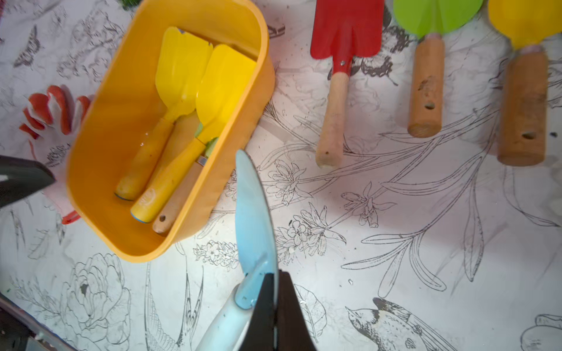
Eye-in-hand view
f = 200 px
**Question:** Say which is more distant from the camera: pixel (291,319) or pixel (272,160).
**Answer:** Looks like pixel (272,160).

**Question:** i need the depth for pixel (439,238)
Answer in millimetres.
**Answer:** It's about 168 millimetres away.

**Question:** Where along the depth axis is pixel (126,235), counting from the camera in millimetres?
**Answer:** Somewhere near 198 millimetres.

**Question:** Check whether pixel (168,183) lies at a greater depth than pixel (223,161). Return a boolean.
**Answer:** true

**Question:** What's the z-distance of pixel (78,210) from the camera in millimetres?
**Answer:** It's roughly 199 millimetres from the lens.

